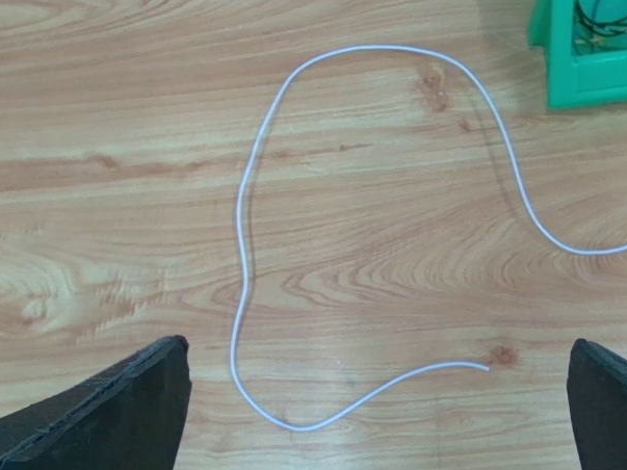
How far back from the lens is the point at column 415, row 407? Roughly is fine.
15 in from the camera.
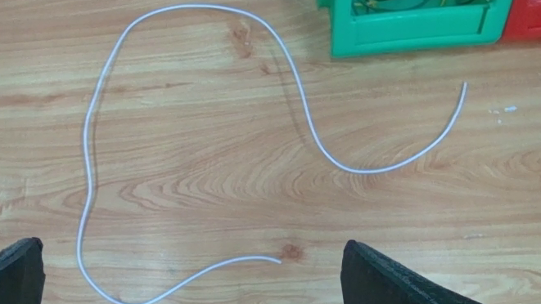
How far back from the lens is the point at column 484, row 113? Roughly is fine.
17 in from the camera.
